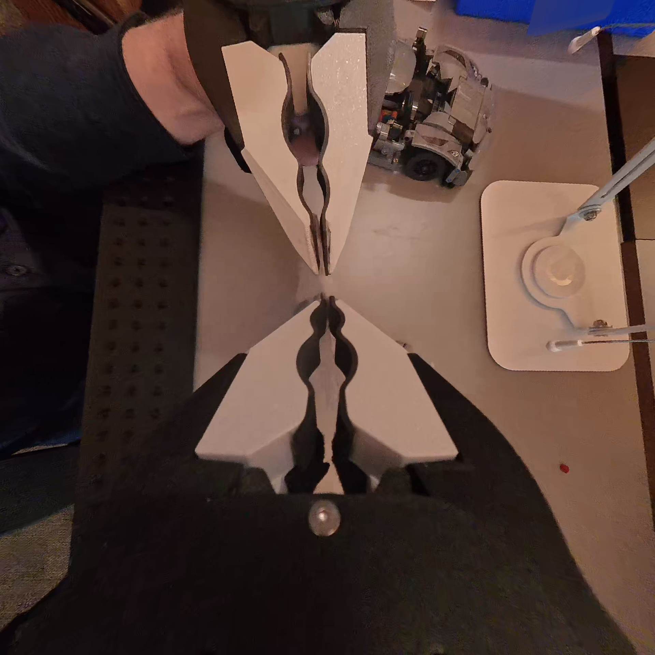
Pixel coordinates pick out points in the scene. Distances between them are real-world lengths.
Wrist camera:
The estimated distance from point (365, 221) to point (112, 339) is 294mm.
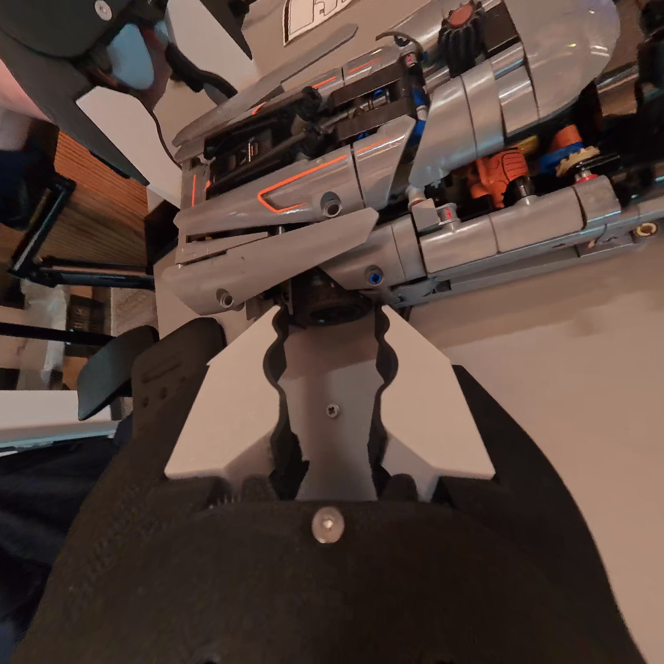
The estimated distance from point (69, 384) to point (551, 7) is 2028mm.
